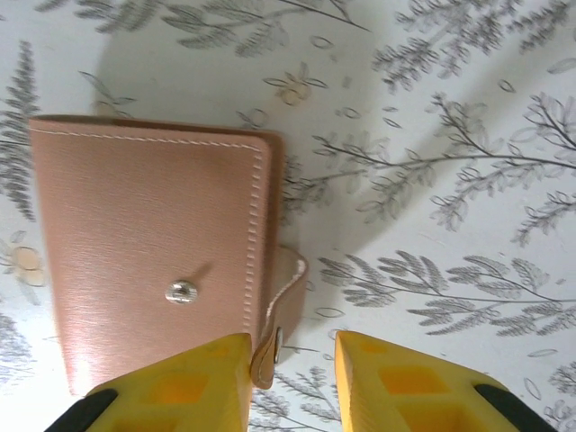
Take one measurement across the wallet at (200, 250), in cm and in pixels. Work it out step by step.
Actual span ≈ 7.8 cm
Edges: (48, 255), (286, 248)
Apparent span = √((286 - 48)² + (255 - 248)²) = 238 px
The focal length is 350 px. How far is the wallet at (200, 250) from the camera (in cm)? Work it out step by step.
Depth = focal length · actual span / apparent span = 350 · 7.8 / 238 = 11.5 cm
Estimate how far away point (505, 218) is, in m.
0.126
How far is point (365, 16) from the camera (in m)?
0.107
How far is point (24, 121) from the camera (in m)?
0.119
